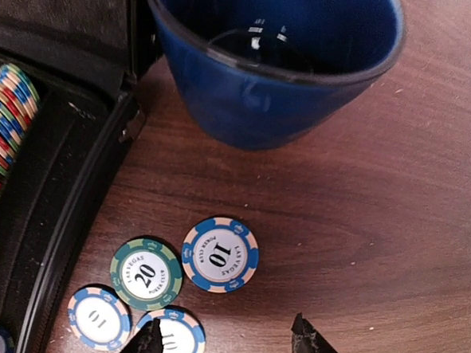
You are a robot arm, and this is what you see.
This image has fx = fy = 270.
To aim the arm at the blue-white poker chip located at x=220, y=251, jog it 0.003 m to the left and 0.003 m up.
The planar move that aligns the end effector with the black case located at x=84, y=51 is 0.071 m to the left and 0.106 m up.
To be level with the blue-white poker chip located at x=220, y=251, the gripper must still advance 0.050 m.
